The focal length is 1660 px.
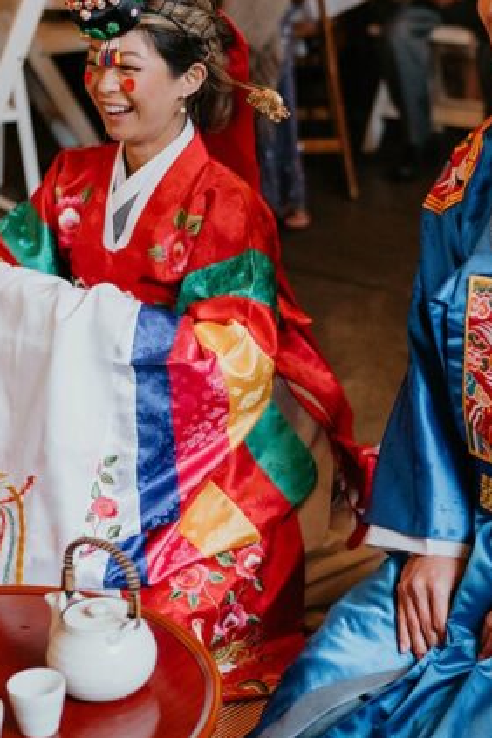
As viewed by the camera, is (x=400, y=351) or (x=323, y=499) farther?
(x=400, y=351)

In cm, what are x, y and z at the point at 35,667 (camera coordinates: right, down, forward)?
(-24, 33, 187)

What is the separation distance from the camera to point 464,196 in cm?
210

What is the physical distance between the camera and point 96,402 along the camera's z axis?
2.35 m

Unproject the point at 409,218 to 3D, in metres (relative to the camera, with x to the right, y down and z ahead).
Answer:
(0.48, -0.44, 4.89)

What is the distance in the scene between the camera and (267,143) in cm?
473

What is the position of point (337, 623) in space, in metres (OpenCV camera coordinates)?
(0.12, 0.32, 2.10)

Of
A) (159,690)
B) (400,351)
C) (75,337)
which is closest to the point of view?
(159,690)

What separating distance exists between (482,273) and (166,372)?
1.76ft

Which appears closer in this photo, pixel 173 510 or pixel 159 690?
pixel 159 690

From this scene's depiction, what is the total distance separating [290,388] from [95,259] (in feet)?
1.17

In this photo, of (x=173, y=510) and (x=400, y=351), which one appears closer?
(x=173, y=510)

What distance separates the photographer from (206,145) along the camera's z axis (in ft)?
8.43

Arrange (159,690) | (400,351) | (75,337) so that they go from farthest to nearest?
(400,351) > (75,337) > (159,690)

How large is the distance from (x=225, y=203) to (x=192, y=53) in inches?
8.8

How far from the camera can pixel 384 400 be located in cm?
348

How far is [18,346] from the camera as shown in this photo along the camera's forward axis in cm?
237

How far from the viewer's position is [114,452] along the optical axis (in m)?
2.36

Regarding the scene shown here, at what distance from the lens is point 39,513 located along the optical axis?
2384 mm

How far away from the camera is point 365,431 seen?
332 centimetres

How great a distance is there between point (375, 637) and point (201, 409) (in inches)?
18.7

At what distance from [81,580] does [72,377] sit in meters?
0.30

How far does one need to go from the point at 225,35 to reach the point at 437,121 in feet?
10.7
